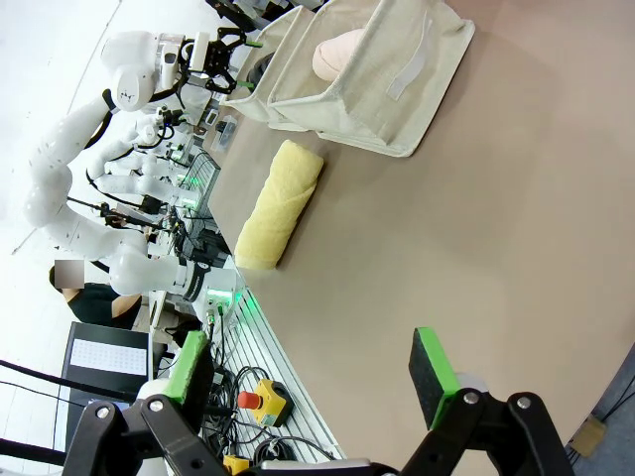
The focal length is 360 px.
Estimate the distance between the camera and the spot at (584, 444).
~203 millimeters
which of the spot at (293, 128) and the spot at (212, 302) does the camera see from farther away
the spot at (212, 302)
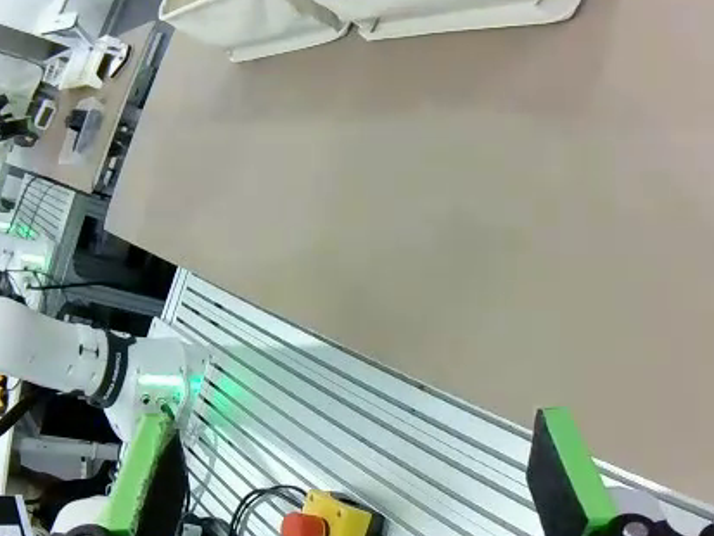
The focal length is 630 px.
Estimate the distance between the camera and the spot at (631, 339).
~381 millimeters
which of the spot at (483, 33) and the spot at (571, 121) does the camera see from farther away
the spot at (483, 33)
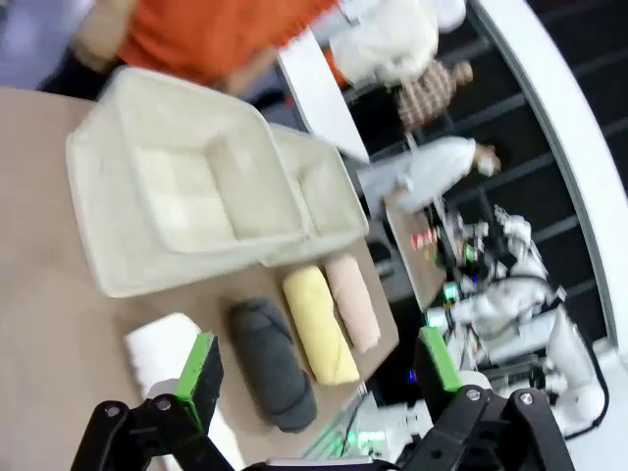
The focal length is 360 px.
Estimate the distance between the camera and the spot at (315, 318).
~613 millimeters
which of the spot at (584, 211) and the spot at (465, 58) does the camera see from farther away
the spot at (465, 58)
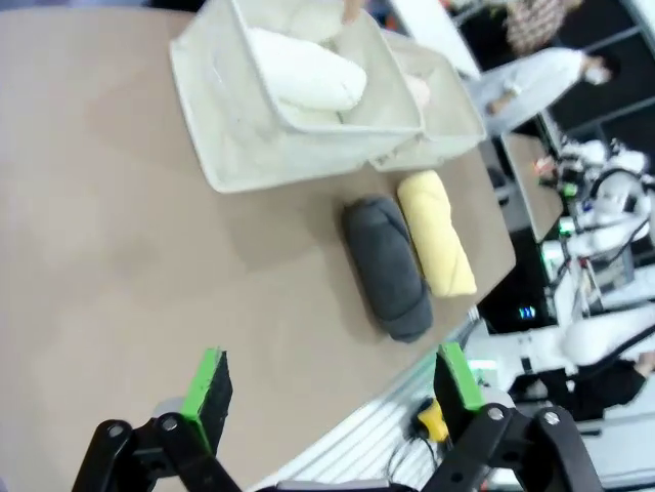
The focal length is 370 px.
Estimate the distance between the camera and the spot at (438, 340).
~621 millimeters
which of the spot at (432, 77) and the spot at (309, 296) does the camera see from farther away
the spot at (432, 77)
